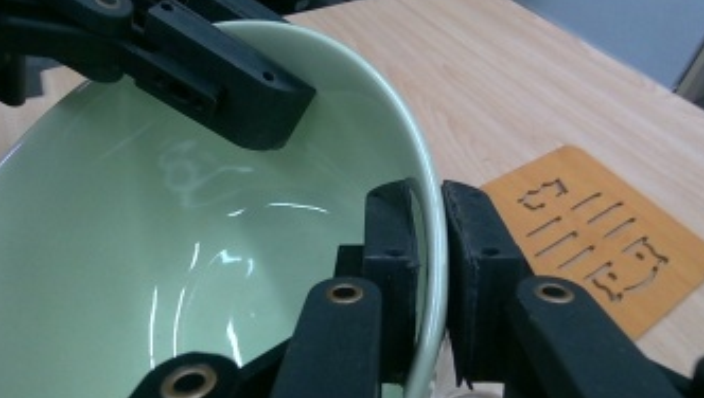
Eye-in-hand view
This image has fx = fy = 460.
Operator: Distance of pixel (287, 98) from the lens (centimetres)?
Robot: 10.0 cm
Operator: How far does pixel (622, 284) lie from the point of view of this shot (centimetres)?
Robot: 28.3 cm
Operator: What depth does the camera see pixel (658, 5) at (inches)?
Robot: 51.8 in
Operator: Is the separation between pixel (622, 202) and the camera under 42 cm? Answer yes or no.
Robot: yes
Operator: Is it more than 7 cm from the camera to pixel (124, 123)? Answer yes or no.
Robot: yes
